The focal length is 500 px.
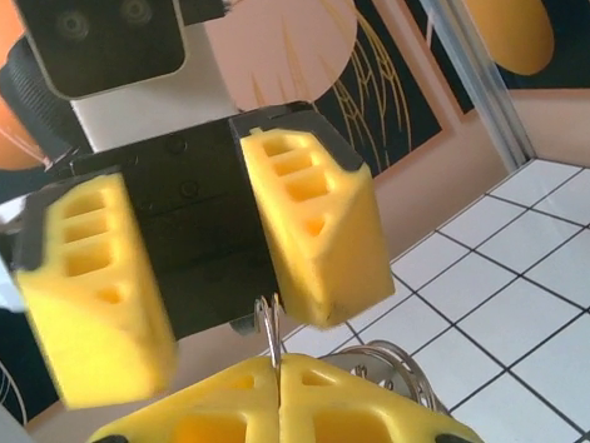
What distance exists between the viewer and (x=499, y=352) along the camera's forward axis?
0.533m

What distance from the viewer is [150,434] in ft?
0.212

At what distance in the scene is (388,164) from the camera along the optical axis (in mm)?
821

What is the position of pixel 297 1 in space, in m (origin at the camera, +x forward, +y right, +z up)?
(0.725, 0.003, 0.329)

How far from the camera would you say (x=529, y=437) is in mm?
441

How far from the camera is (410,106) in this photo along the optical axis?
2.643ft

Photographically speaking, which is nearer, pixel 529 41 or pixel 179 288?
pixel 179 288

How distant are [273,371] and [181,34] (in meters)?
0.112

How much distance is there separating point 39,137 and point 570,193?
0.668m

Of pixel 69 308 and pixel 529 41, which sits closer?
pixel 69 308

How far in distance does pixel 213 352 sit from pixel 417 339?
0.352 metres

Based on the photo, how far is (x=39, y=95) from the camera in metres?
0.215

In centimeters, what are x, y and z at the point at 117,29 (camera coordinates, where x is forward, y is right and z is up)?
(14.2, -5.3, 5.7)

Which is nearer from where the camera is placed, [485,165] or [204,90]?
[204,90]

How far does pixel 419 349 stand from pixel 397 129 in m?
0.368

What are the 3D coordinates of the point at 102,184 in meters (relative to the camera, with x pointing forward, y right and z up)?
(0.133, -0.053, 0.010)

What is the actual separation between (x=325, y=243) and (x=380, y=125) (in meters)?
0.734

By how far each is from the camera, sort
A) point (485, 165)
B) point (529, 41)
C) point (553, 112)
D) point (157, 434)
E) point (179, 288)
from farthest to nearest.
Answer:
point (485, 165), point (553, 112), point (529, 41), point (179, 288), point (157, 434)

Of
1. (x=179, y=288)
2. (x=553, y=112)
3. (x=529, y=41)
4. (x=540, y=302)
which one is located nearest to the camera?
(x=179, y=288)

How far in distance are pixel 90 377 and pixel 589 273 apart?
58.1 centimetres

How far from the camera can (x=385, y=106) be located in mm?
797

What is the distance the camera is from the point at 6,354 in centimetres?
75.1

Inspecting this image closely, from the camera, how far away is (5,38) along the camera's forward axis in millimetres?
639
